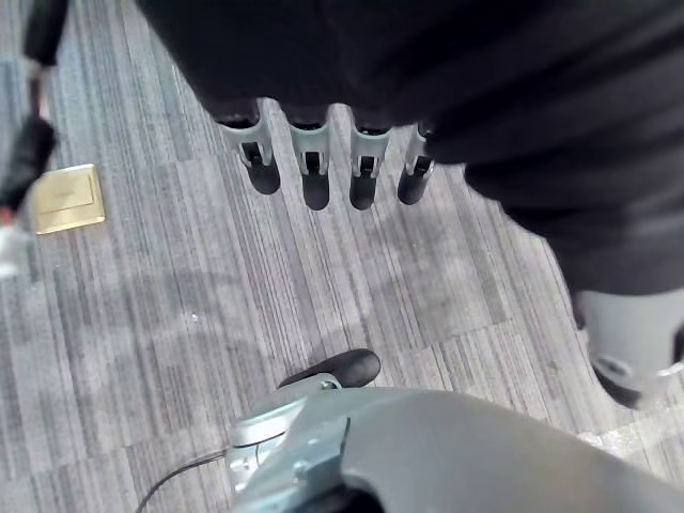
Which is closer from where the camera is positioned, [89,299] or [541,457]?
[541,457]

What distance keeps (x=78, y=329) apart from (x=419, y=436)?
2.179 ft

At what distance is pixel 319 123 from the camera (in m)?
0.128

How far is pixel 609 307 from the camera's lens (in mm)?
93

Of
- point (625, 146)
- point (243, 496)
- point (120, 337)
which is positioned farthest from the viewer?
point (120, 337)

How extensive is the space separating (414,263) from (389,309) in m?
0.100

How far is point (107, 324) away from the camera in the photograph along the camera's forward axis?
567 millimetres

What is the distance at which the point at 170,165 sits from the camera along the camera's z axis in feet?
2.046

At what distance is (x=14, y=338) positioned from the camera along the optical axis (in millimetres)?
549

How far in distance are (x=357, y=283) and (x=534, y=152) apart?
552mm

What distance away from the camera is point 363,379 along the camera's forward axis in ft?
1.738

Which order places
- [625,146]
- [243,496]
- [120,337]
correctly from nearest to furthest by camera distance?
[625,146], [243,496], [120,337]

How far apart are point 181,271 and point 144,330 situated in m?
0.115

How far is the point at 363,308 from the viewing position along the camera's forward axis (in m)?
0.614

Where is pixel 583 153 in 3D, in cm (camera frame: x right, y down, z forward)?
(4.7, -2.5, 6.8)

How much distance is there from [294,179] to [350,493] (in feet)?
1.983

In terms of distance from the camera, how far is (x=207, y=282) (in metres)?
0.598

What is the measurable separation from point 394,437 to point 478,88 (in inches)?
3.67

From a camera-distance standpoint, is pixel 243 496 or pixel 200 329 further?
pixel 200 329

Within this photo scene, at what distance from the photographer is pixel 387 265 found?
2.066 feet

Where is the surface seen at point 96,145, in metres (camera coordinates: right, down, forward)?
(-0.468, -0.241, 0.617)

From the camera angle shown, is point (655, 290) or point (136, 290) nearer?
point (655, 290)

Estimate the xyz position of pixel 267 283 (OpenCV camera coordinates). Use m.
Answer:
(-0.151, 0.014, 0.608)
